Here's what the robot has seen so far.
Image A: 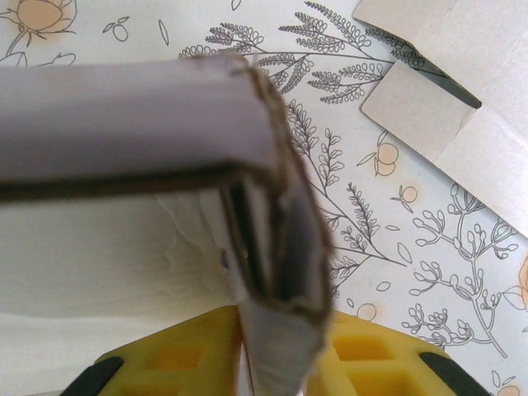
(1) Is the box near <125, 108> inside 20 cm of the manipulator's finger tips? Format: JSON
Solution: {"value": true}
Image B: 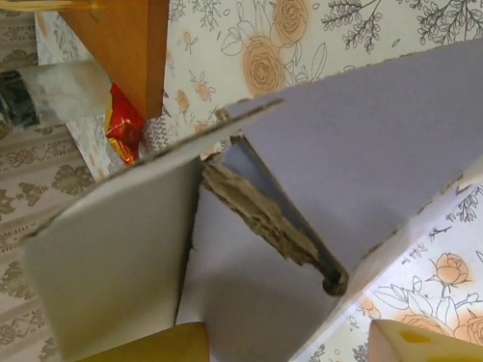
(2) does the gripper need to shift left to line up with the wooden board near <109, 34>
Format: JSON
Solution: {"value": true}
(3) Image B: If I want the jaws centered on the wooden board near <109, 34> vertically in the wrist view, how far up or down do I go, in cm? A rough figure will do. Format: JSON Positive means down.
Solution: {"down_cm": -6}
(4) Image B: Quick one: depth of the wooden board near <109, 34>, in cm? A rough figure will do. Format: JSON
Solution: {"value_cm": 35}
